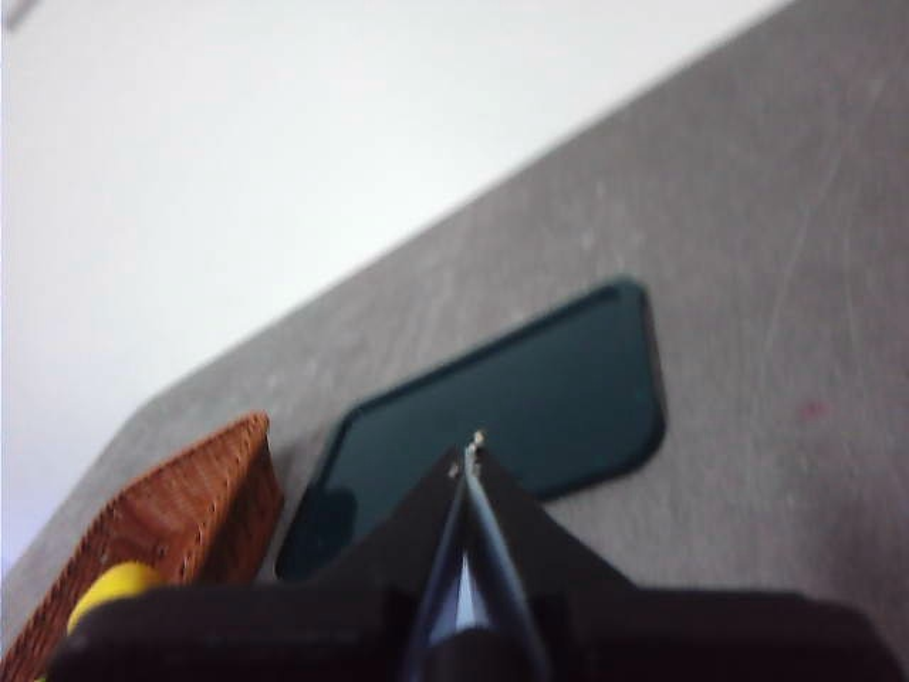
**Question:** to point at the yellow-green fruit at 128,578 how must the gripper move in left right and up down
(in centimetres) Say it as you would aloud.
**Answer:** Twenty centimetres left; nineteen centimetres down.

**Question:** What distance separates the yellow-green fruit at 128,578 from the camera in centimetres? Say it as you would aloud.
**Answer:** Thirty-seven centimetres.

